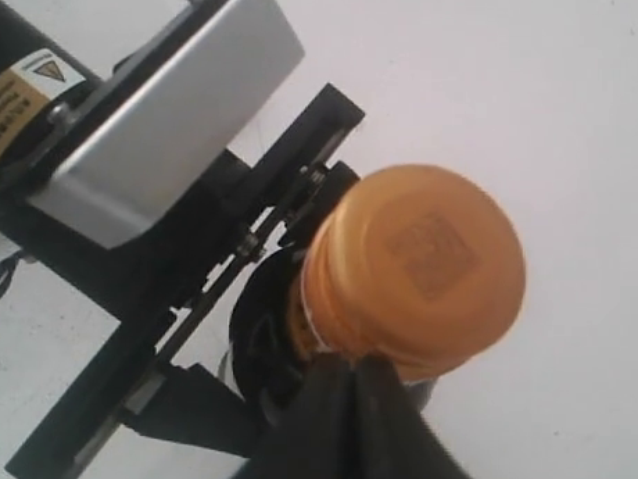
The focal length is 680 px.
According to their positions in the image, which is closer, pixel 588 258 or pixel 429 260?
pixel 429 260

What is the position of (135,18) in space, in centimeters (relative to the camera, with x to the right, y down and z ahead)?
(-10.7, -12.9, 40.6)

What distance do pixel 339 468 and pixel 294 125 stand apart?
0.18 metres

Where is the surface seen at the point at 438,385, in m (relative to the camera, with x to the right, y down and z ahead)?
(0.064, 0.078, 0.365)

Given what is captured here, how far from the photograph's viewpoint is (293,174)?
0.798 feet

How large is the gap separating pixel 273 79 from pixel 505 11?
1.080ft

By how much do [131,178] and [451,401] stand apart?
0.840 feet

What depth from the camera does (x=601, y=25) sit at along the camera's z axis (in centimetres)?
46.5

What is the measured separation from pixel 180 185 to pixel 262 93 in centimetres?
3.2

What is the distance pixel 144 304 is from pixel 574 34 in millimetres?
370

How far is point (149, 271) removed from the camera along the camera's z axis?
213mm

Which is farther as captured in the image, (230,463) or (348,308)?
(230,463)

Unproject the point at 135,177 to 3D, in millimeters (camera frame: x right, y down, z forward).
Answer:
(-41, -14, 156)

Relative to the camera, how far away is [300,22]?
16.72 inches

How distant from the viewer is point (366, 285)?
0.414ft

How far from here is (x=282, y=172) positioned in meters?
0.24

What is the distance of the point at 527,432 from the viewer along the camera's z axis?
36.4cm

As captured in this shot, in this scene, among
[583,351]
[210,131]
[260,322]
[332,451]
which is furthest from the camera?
[583,351]

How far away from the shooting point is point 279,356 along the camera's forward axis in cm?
19.0

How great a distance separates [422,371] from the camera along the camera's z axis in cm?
13.3

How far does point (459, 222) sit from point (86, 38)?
328mm

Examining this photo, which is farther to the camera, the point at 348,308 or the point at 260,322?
the point at 260,322

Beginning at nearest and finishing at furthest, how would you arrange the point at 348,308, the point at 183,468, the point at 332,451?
1. the point at 332,451
2. the point at 348,308
3. the point at 183,468
